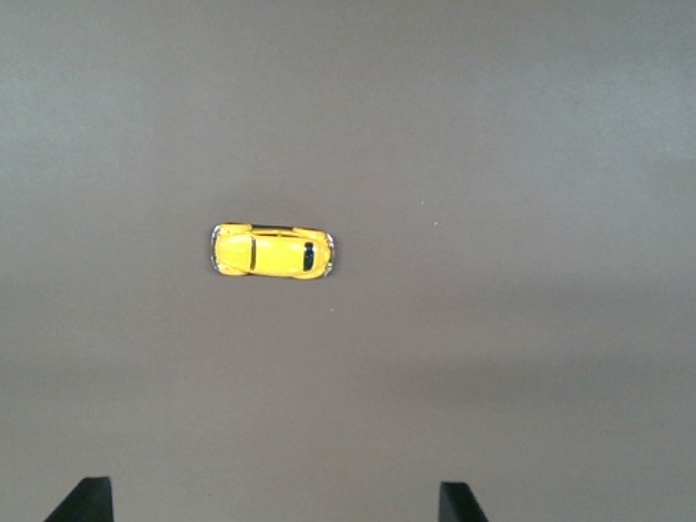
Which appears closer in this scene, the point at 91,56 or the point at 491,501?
the point at 91,56

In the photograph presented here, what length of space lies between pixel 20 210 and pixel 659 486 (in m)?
0.70

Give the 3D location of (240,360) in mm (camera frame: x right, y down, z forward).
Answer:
(-106, 98, 540)

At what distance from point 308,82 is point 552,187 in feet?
0.81

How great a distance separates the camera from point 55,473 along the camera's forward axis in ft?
1.78

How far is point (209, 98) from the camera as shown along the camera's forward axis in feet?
1.66

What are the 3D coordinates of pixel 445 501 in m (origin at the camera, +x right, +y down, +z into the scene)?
(0.025, 0.062, 0.141)

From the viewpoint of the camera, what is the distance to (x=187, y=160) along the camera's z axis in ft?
1.68

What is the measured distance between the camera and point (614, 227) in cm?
54.9

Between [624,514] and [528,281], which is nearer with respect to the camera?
[528,281]

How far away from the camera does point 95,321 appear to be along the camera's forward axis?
20.65 inches

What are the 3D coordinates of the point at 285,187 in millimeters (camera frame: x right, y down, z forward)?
(-59, -68, 522)

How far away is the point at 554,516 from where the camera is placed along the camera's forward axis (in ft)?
1.92

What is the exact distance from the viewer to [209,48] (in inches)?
19.69

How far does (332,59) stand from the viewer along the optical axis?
0.51 metres

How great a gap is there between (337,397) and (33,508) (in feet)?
1.11

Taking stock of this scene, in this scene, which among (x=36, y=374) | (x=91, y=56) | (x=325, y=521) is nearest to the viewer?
(x=91, y=56)

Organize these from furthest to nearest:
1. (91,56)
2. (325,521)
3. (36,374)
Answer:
(325,521) → (36,374) → (91,56)

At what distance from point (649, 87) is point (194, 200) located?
43.3cm

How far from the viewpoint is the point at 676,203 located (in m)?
0.55

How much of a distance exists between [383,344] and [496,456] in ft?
0.56

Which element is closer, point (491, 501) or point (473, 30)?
point (473, 30)

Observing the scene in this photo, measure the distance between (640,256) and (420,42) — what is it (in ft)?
0.96
